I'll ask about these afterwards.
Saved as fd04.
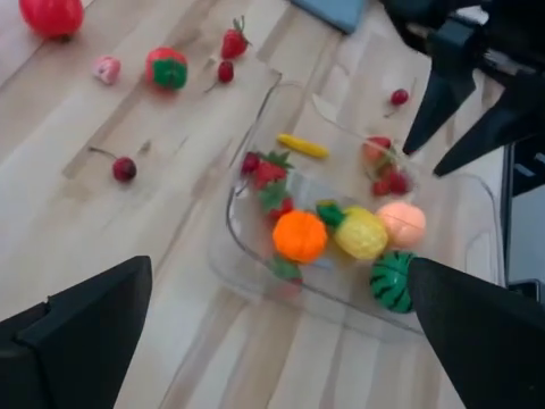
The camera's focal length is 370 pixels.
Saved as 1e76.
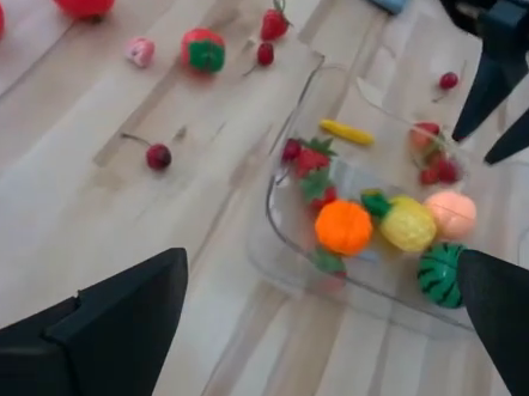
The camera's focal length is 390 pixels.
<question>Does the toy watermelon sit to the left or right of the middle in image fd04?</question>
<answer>Right</answer>
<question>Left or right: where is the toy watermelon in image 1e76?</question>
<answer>Right</answer>
